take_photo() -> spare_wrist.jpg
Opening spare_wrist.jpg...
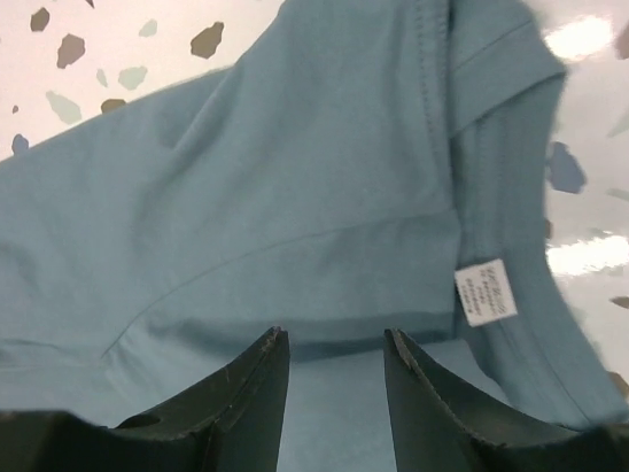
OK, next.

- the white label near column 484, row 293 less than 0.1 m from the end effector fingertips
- yep
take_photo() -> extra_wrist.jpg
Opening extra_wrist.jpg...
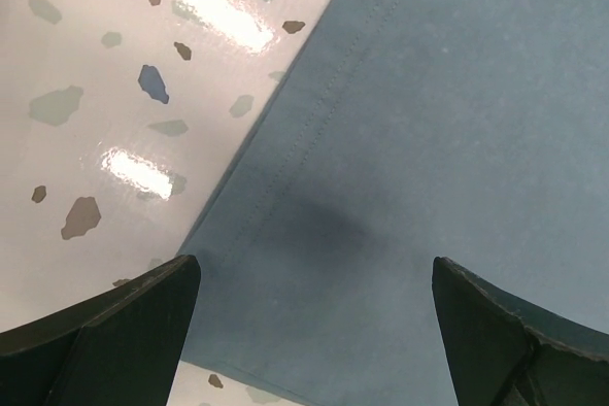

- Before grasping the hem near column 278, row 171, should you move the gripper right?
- nope
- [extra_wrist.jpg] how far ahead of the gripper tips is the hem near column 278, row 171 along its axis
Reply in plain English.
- 0.04 m.
